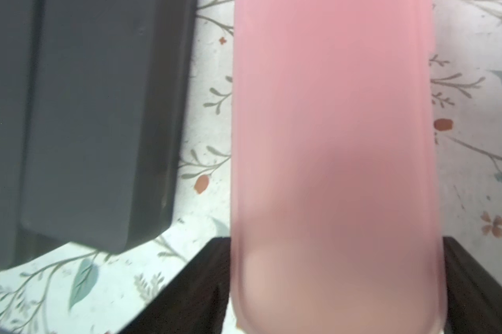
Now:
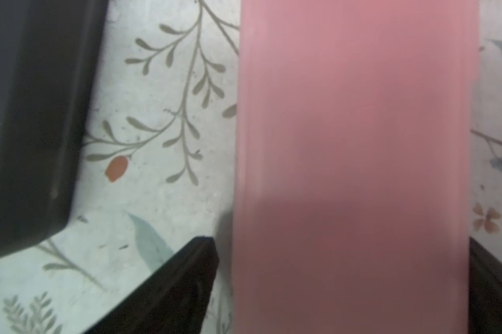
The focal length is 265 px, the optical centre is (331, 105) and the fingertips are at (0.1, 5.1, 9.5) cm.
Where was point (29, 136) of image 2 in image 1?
[150, 164]
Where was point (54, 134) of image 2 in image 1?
[163, 162]
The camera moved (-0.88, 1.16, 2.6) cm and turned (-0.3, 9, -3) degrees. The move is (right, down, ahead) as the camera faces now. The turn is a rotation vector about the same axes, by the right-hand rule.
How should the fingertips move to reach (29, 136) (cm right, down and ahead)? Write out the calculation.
Match in image 1: (150, 164)
Lens distortion: small
Corrected for the turn = (150, 164) rotated by (0.3, -9, 3) degrees = (78, 158)
Disparity in x = 78 - 29 = 49 px
Pixels from centre = 78 - 331 = -253 px
Depth = (focal length · move right - pixels from centre · move ahead) / disparity = (265 · (-0.88) - (-253) · 2.6) / 49 = (-233.2 - (-657.8)) / 49 = 424.6 / 49 = 8.7 cm
Right of the camera = (x - centre x) · depth / focal length = (29 - 331) · 8.7 / 265 = -9.9 cm
Down from the camera = (y - centre y) · depth / focal length = (136 - 105) · 8.7 / 265 = 1.0 cm
From the fingertips = (right, down, depth) - fingertips = (-9.9, 1.0, 8.7) - (0.1, 5.1, 9.5) = (-10.0, -4.1, -0.8) cm
Between the fingers? no
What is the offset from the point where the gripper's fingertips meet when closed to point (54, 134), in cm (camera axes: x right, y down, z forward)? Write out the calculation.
Match in image 1: (163, 162)
Lens distortion: small
Corrected for the turn = (163, 162) rotated by (0.3, -9, 3) degrees = (95, 156)
Disparity in x = 95 - 54 = 41 px
Pixels from centre = 95 - 331 = -236 px
Depth = (focal length · move right - pixels from centre · move ahead) / disparity = (265 · (-0.88) - (-236) · 2.6) / 41 = (-233.2 - (-613.6)) / 41 = 380.4 / 41 = 9.3 cm
Right of the camera = (x - centre x) · depth / focal length = (54 - 331) · 9.3 / 265 = -9.7 cm
Down from the camera = (y - centre y) · depth / focal length = (134 - 105) · 9.3 / 265 = 1.0 cm
From the fingertips = (right, down, depth) - fingertips = (-9.7, 1.0, 9.3) - (0.1, 5.1, 9.5) = (-9.8, -4.1, -0.2) cm
Between the fingers? no
